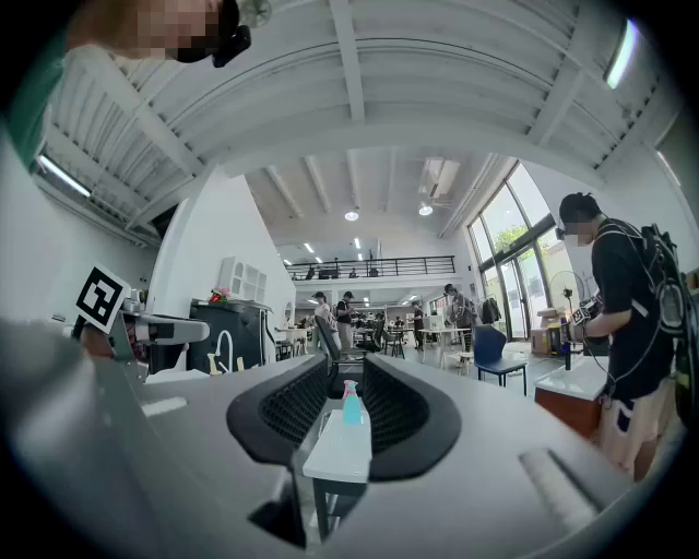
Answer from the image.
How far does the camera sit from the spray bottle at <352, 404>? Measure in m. about 0.57 m
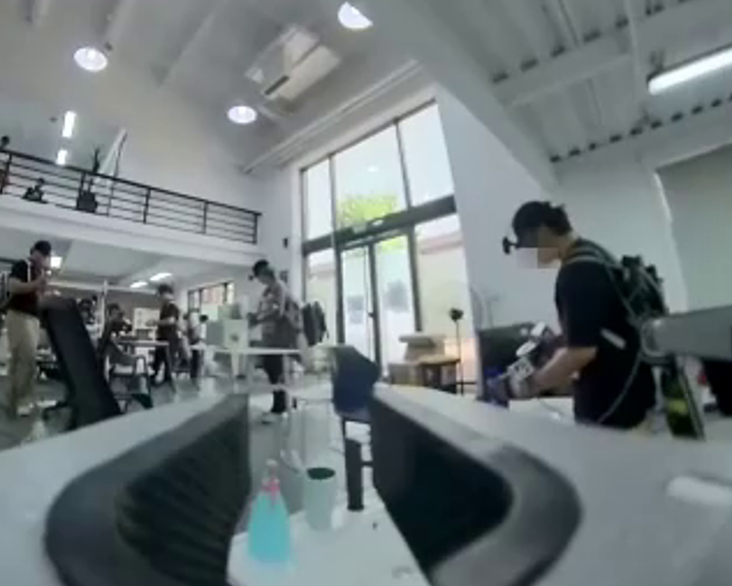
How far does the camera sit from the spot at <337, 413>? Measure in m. about 2.02 m
